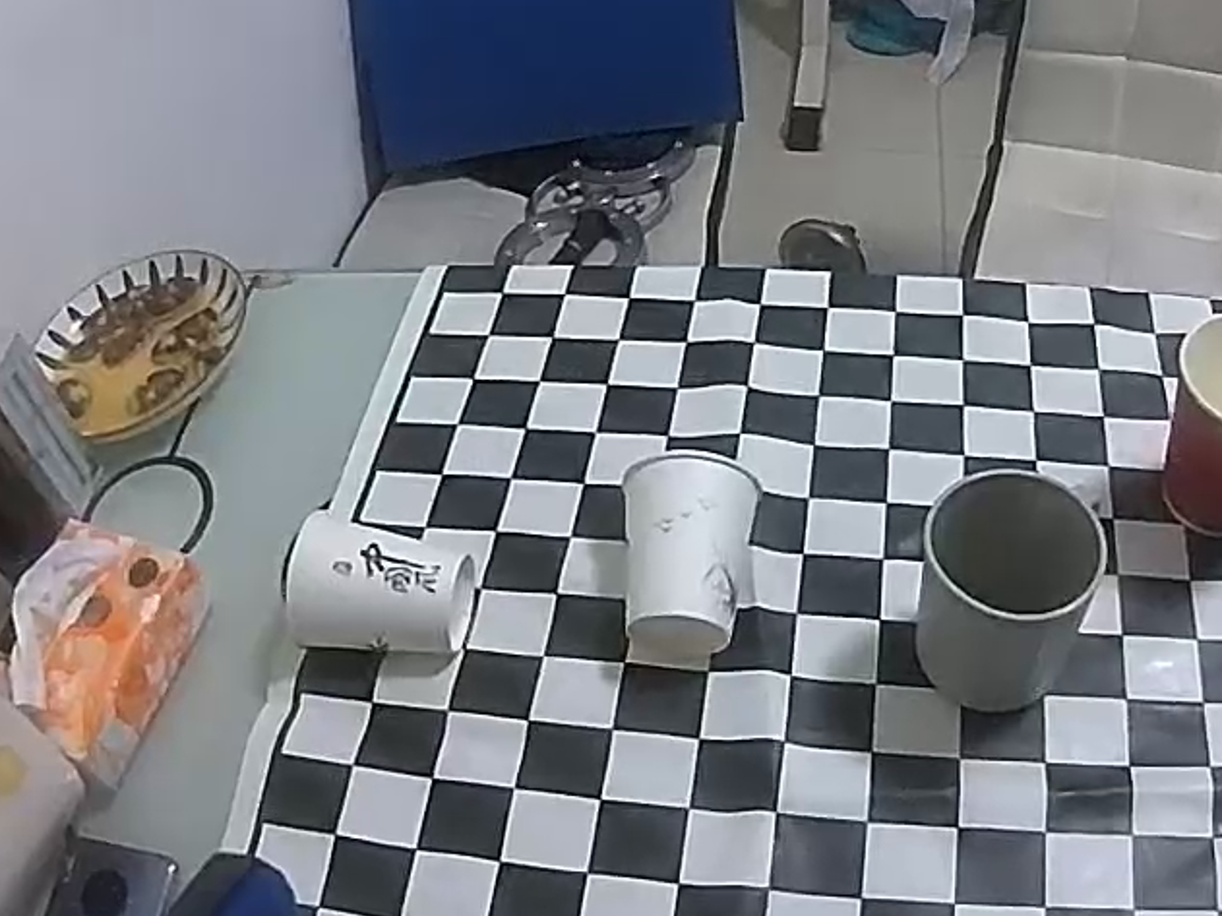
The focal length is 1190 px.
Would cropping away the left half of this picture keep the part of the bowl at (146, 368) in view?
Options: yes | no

no

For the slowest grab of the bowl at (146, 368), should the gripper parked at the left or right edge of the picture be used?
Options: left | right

right

